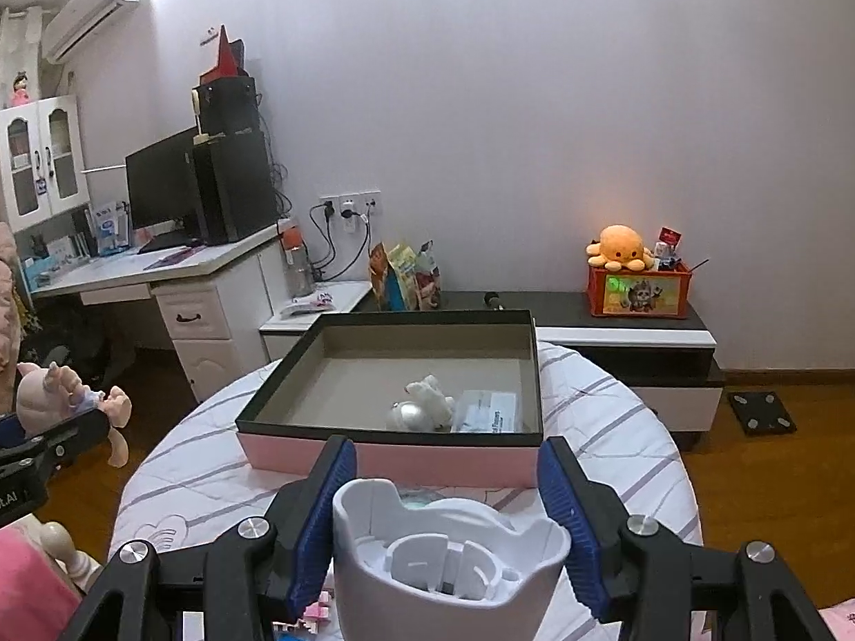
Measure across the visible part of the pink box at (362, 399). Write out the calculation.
Real size ≈ 29.9 cm
Opposite edges: (252, 399), (539, 399)
Apparent size = 539 - 252 = 287 px
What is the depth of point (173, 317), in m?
1.227
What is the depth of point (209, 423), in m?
0.450
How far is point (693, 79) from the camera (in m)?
1.054
